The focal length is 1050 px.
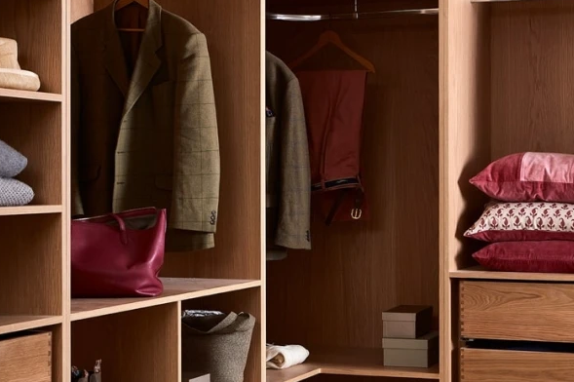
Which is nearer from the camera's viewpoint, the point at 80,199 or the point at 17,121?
the point at 17,121

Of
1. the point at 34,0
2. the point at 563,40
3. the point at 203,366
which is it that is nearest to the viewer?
the point at 34,0

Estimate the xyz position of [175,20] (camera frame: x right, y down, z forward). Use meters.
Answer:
(-0.32, -0.49, 3.11)

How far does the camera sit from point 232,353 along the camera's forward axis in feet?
10.3

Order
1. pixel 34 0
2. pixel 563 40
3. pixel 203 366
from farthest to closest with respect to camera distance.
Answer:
1. pixel 563 40
2. pixel 203 366
3. pixel 34 0

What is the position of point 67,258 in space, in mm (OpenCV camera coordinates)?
(-489, 152, 2387)

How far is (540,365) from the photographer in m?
3.29

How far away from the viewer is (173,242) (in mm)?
3117

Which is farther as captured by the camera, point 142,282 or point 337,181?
point 337,181

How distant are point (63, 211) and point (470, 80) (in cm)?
173

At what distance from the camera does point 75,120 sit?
125 inches

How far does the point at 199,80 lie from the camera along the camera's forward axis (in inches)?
121

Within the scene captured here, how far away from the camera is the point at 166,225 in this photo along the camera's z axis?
2952 mm

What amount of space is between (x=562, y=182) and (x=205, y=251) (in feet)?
3.81

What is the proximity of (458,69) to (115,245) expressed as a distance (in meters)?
1.37

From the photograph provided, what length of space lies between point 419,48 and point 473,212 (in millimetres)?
711

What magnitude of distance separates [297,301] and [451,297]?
88cm

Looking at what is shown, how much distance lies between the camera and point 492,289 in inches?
132

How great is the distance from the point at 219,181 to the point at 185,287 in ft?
1.31

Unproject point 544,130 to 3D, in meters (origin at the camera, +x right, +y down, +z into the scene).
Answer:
(0.93, -0.22, 3.78)

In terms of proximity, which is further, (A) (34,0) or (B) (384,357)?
(B) (384,357)

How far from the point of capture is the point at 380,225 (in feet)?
13.3

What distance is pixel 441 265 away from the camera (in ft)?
11.2
